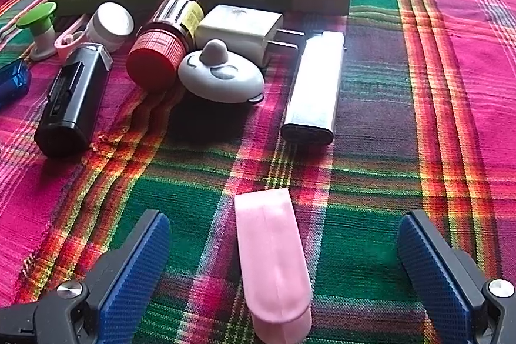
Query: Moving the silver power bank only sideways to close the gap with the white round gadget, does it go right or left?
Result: left
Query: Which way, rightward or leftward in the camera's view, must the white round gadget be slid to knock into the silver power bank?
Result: rightward
